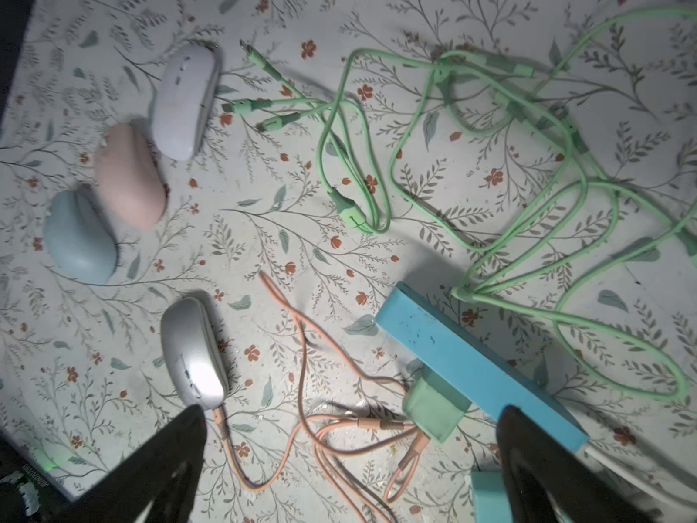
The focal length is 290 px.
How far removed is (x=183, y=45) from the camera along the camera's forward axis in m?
0.310

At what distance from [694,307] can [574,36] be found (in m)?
0.214

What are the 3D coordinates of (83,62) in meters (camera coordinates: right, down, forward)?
(-0.325, -0.229, 0.363)

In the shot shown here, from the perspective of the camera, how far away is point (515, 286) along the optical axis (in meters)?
0.243

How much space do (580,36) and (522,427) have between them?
0.955ft

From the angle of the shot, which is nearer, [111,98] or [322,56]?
[322,56]

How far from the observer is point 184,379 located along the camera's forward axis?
0.989 feet

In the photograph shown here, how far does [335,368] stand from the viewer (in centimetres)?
28.6

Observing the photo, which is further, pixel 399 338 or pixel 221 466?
pixel 221 466

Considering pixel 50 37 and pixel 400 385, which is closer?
pixel 400 385

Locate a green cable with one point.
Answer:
(583, 190)

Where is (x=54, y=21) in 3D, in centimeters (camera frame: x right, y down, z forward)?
(-37.4, -28.5, 37.5)

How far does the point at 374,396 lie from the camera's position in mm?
276

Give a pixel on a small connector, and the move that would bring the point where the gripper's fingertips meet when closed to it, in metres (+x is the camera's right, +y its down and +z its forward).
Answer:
(220, 415), offset (-0.137, 0.101, 0.217)

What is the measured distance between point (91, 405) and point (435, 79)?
0.515m

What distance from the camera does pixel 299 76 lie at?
29.0cm

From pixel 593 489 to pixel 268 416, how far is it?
0.297 metres

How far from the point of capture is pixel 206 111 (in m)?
0.308

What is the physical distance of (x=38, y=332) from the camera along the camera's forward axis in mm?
390
